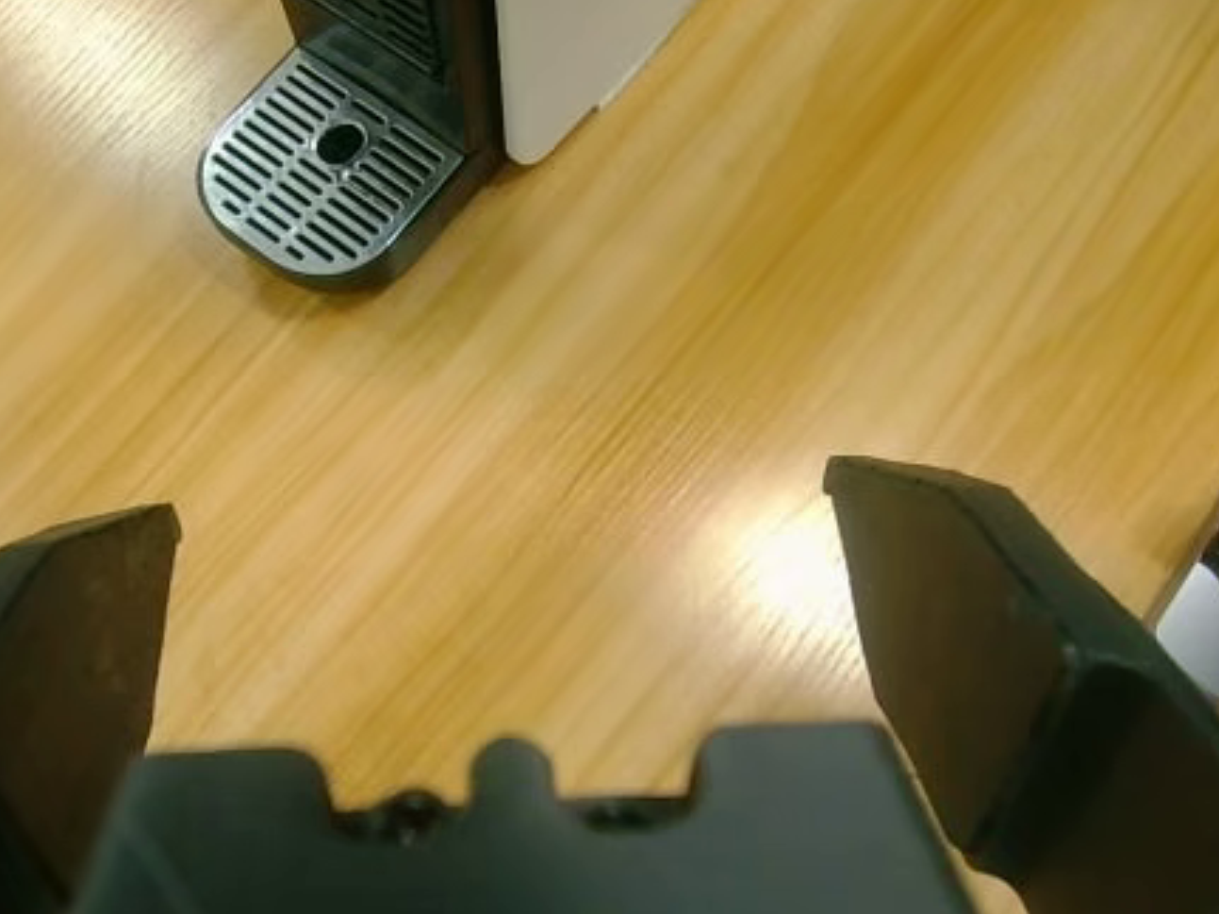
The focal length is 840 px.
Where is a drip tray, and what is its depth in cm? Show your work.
Position in the image: (312, 174)
Edges: (261, 255), (374, 99)
Size in the image = √((374 - 261)² + (255 - 99)²) = 193 px
Physical size ≈ 7.4 cm
Depth = focal length × physical size / size in the image = 840 × 7.4 / 193 = 32.2 cm
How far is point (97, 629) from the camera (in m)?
0.10
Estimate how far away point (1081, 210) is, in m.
0.32
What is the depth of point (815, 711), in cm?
28.1
